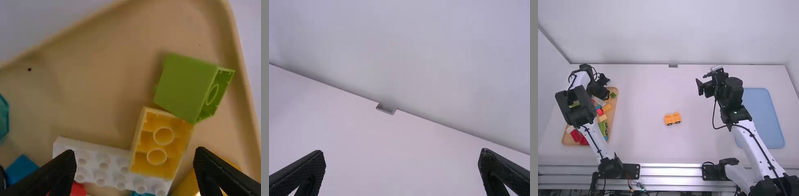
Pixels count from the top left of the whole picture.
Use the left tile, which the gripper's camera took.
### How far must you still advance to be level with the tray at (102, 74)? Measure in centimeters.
3.8 centimeters

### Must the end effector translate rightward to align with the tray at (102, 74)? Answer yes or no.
no

